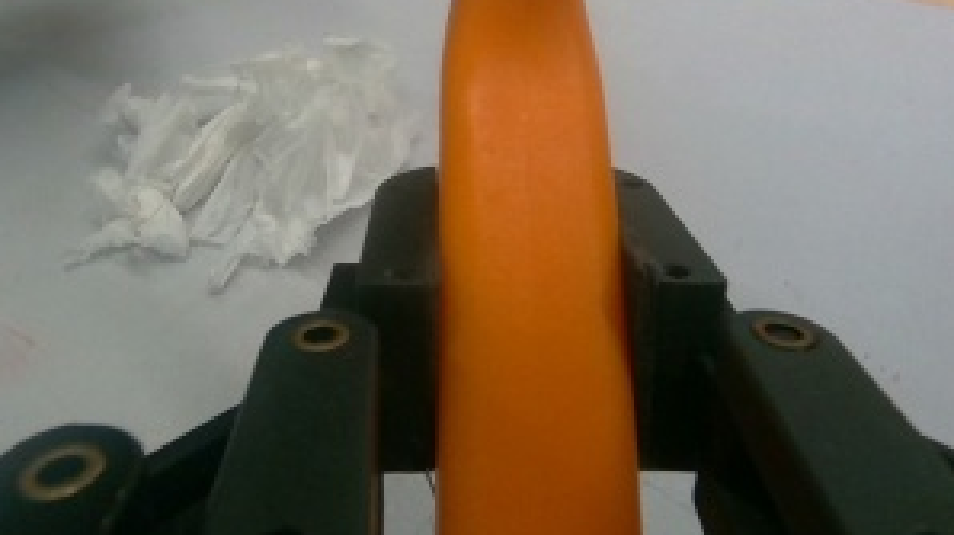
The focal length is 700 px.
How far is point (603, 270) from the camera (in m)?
0.083
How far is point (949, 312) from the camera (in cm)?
22.0
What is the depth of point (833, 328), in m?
0.220
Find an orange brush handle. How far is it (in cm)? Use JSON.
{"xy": [539, 510], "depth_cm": 7.1}
